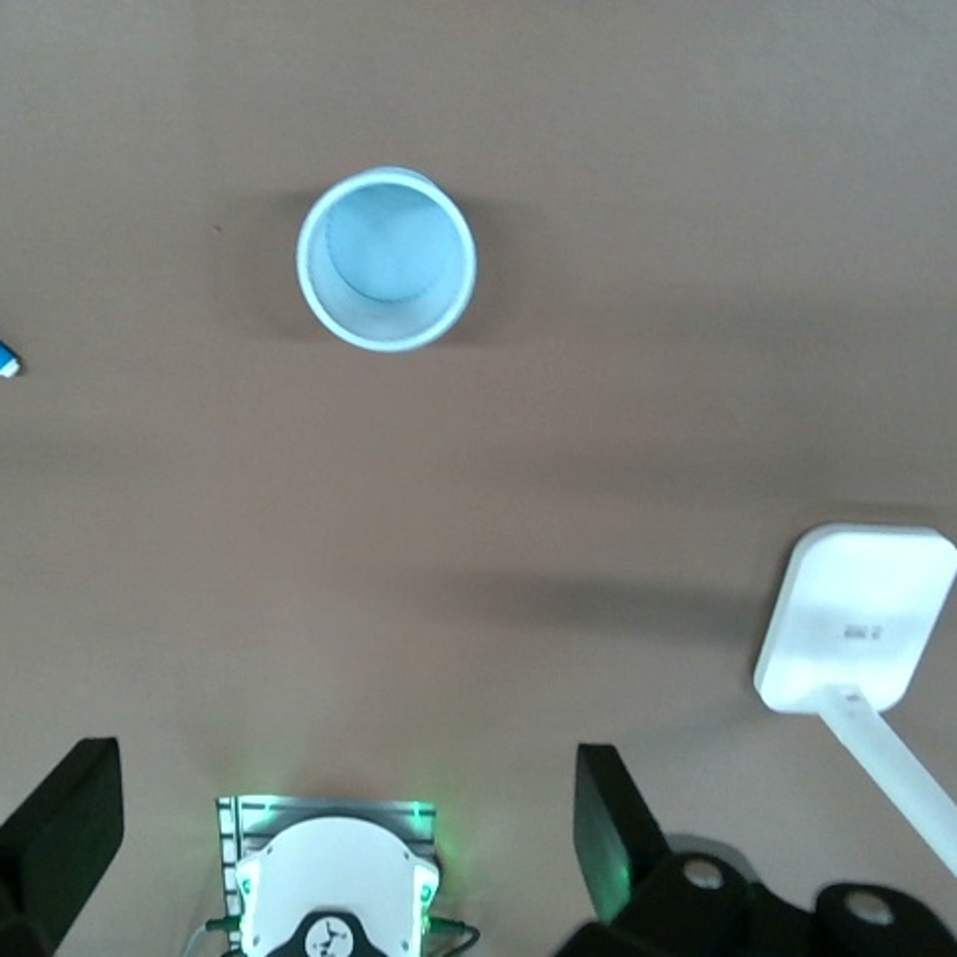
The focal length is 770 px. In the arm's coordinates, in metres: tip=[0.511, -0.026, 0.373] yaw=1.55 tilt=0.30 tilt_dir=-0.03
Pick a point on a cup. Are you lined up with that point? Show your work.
Cup: at (387, 264)
Where the gripper would land: (386, 340)
Offset right in the picture: about 0.002 m
Offset up in the picture: about 0.050 m
Picture right, in the arm's axes = (cos(yaw), sin(yaw)) = (cos(1.55), sin(1.55)) = (0.021, 1.000)
Picture up, in the arm's axes = (-sin(yaw), cos(yaw)) = (-1.000, 0.021)
Move = offset right * picture right + offset up * picture up = 0.002 * (0.021, 1.000) + 0.050 * (-1.000, 0.021) = (-0.050, 0.003) m
Goal = tip + move = (0.511, -0.026) + (-0.050, 0.003) = (0.461, -0.023) m
Length of the move = sqrt((-0.050)^2 + 0.003^2) = 0.050 m
Lined up (within 0.02 m)? 0.050 >= 0.02, so no
